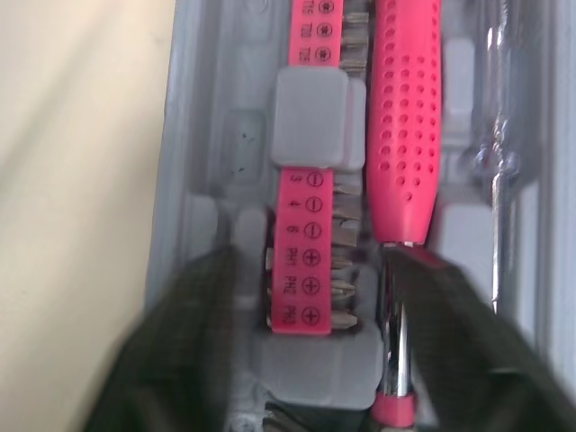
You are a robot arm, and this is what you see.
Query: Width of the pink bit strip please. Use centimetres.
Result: approx. 1.6 centimeters
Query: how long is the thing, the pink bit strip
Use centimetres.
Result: approx. 4.6 centimeters
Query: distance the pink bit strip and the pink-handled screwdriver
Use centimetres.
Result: approx. 4.8 centimeters
